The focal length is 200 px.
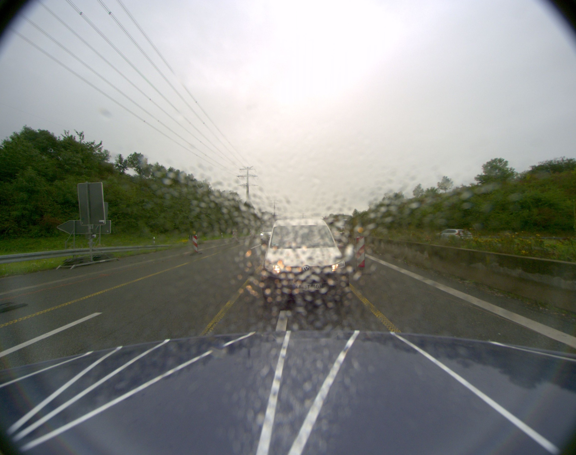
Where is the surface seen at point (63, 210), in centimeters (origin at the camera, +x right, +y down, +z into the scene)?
(-2548, -212, 2286)

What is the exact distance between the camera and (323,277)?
3.60 meters

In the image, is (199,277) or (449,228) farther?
(449,228)

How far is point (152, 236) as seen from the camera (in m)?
28.3

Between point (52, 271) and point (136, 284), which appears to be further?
point (52, 271)

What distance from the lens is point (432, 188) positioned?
67.8m

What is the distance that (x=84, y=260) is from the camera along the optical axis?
9.32 metres

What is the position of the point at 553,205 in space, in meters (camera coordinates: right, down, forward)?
(46.78, -4.29, 35.78)

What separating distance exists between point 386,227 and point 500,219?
106 ft

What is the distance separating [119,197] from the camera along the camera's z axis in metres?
27.9

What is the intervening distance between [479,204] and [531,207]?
7.13m

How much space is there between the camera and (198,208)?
4020cm

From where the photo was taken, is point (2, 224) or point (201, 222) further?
point (201, 222)

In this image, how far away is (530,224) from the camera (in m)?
36.6

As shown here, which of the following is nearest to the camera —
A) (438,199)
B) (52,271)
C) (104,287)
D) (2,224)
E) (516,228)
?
(104,287)

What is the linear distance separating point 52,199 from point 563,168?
105313 mm

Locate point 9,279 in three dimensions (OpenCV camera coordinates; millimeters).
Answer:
(-10291, 1836, 7441)

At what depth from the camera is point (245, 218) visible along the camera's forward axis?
69328 millimetres

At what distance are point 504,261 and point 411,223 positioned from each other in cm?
6135

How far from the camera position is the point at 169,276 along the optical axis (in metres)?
7.43

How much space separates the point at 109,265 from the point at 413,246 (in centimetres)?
1414

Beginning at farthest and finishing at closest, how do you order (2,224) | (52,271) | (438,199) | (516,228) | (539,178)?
(438,199), (539,178), (516,228), (2,224), (52,271)

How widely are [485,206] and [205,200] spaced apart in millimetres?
61517
